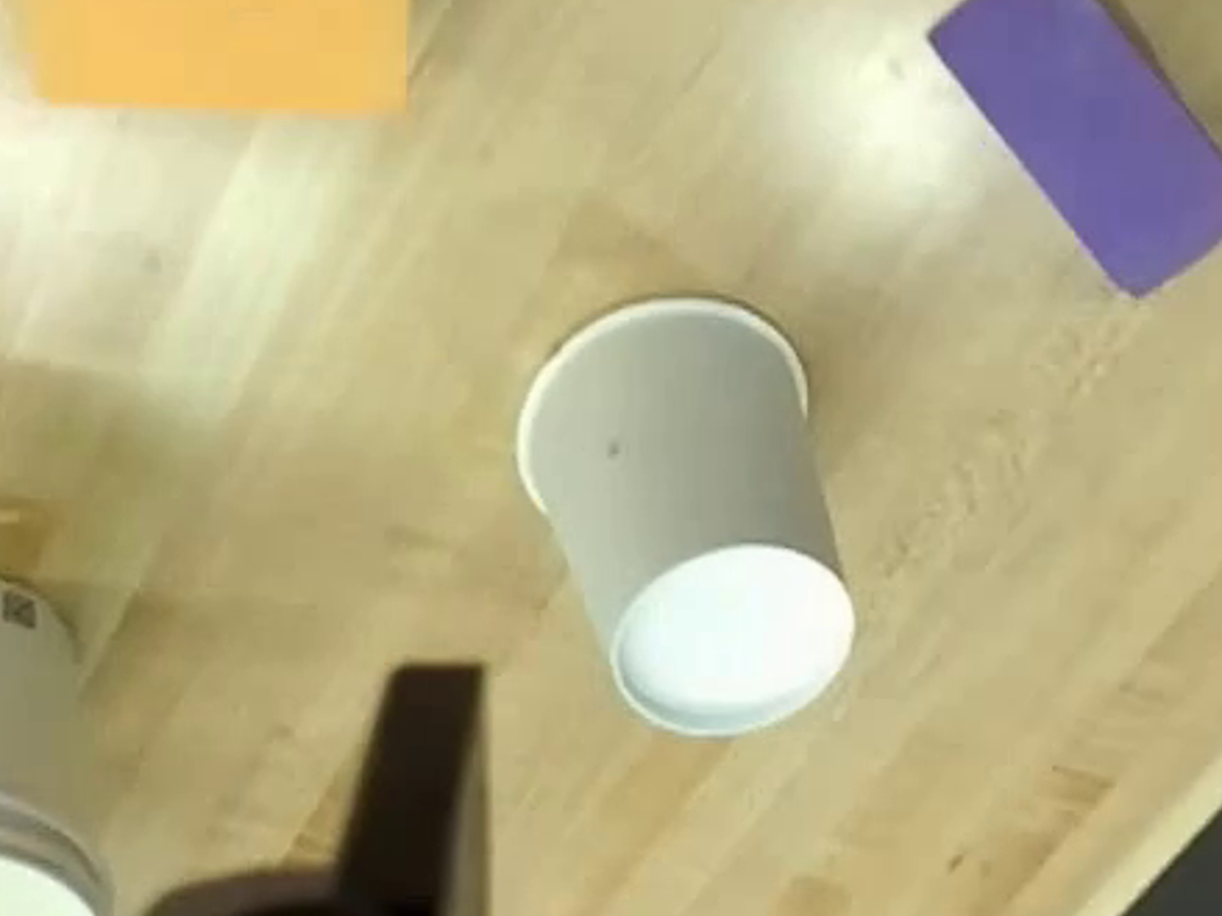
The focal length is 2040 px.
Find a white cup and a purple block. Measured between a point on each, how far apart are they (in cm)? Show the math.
White cup: pixel (666, 460), depth: about 48.2 cm
Purple block: pixel (1039, 51), depth: about 48.8 cm
Gap in the image plane: about 13.2 cm
Depth gap = 48.8 - 48.2 = 0.6 cm
Distance = sqrt(gap in the image plane^2 + depth gap^2) = sqrt(13.2^2 + 0.6^2) = 13.2 cm
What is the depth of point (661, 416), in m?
0.49
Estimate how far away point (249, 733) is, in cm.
59.3
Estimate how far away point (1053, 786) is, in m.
0.67
